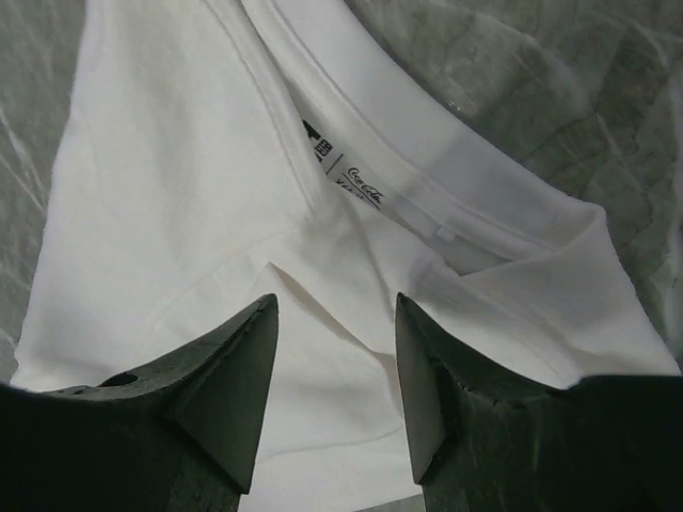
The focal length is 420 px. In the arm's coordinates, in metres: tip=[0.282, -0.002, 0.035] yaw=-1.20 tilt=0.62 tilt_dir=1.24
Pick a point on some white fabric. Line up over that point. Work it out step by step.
White fabric: pixel (195, 205)
Where the gripper would land: (370, 271)
Offset right in the image ≈ -0.092 m
Offset up in the image ≈ 0.012 m
Image right, in the arm's axes = (cos(yaw), sin(yaw)) = (cos(-1.20), sin(-1.20)) = (0.362, -0.932)
Image up, in the arm's axes = (-sin(yaw), cos(yaw)) = (0.932, 0.362)
Move = offset right · image right + offset up · image up = -0.092 · (0.362, -0.932) + 0.012 · (0.932, 0.362) = (-0.022, 0.090) m
Goal = tip + move = (0.282, -0.002) + (-0.022, 0.090) = (0.260, 0.088) m
Length of the move = √((-0.022)² + 0.090²) = 0.093 m
Already lined up (within 0.02 m)? 0.093 ≥ 0.02, so no
